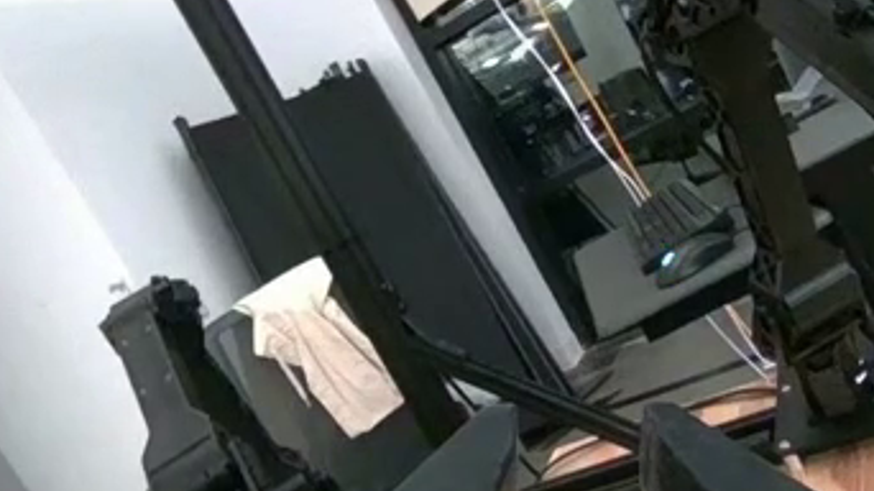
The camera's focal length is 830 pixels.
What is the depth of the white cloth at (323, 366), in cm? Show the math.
True span ~ 42.9 cm
Opposite edges: (274, 282), (362, 432)
Span in pixels = sqrt((362 - 274)**2 + (432 - 282)**2) = 174 px
Distance from the camera = focal length * true span / span in pixels = 830 * 42.9 / 174 = 204.6 cm
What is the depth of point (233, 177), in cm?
334.9
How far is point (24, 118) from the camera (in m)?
2.979
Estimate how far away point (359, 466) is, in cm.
206.6
